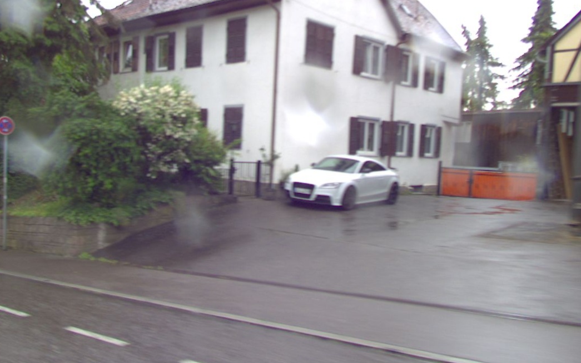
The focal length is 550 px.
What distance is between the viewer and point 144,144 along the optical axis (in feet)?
42.6

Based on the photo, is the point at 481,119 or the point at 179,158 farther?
the point at 481,119

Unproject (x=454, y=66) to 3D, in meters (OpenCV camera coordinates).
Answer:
(6.93, -4.74, 24.22)

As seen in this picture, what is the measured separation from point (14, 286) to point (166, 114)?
6857 millimetres

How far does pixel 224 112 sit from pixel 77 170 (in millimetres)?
6625

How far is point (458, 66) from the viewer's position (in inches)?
965

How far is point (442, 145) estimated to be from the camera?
24.1m

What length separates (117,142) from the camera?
11.3 metres

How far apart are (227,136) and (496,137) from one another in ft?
61.7

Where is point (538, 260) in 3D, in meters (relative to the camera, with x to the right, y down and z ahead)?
(3.51, 1.09, 8.13)

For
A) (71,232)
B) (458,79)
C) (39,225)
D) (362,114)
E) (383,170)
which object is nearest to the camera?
(71,232)

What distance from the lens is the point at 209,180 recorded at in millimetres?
14551

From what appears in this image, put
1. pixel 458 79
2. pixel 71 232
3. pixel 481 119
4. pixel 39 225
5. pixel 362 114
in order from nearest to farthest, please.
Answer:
1. pixel 71 232
2. pixel 39 225
3. pixel 362 114
4. pixel 458 79
5. pixel 481 119

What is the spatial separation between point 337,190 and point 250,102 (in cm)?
420

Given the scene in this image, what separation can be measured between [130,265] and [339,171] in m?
6.59

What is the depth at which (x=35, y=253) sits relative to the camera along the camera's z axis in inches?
475

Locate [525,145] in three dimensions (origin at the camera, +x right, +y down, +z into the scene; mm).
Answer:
(12055, -1775, 29601)

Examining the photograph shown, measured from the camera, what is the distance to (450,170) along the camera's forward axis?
23501mm

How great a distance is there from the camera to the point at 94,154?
11.1 m

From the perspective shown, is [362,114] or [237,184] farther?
[362,114]

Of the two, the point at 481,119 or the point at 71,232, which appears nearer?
the point at 71,232

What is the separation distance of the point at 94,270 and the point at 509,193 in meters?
16.8

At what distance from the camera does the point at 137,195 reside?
12.6 meters
